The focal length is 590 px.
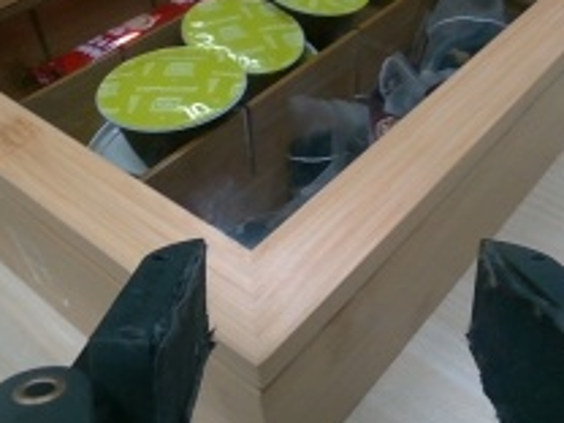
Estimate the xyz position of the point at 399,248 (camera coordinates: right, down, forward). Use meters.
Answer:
(0.033, 0.010, 0.166)

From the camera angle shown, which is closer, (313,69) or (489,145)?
(489,145)

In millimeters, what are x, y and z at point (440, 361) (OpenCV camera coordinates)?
(60, 57, 220)

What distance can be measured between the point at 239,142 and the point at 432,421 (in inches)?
4.80

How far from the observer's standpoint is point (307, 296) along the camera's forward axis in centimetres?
13.9

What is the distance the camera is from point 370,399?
0.691ft

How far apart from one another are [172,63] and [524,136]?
0.445 ft

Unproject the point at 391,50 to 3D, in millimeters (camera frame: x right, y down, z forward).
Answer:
(51, -74, 276)

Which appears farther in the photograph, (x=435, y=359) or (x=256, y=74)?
(x=256, y=74)

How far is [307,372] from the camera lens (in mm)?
153

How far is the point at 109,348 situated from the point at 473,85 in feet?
0.54

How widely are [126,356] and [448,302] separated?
194mm

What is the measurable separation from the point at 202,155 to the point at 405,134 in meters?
0.07

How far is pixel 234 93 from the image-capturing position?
20.8 cm

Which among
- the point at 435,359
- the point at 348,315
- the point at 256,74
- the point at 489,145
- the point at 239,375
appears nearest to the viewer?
the point at 239,375

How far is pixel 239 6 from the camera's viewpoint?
10.63 inches

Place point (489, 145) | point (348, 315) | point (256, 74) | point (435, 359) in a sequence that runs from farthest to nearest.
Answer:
1. point (256, 74)
2. point (435, 359)
3. point (489, 145)
4. point (348, 315)

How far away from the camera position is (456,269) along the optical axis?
23.6cm

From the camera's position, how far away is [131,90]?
21.2cm

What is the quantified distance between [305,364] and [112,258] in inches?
2.20

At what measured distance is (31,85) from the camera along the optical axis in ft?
0.97

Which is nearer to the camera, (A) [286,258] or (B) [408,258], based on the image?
(A) [286,258]

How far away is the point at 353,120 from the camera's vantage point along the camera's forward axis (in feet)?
0.66
